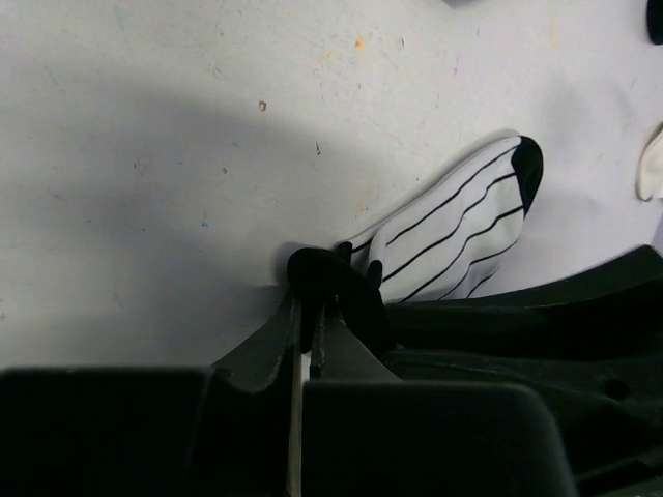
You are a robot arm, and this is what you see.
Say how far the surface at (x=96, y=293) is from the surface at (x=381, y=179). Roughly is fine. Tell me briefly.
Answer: I'd say 11 centimeters.
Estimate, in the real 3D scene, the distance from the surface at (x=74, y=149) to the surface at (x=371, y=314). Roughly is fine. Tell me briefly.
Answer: That's roughly 11 centimeters.
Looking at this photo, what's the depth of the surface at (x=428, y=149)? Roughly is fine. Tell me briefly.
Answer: Around 18 centimeters.
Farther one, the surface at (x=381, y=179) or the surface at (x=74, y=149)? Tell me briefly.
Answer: The surface at (x=381, y=179), I'd say.
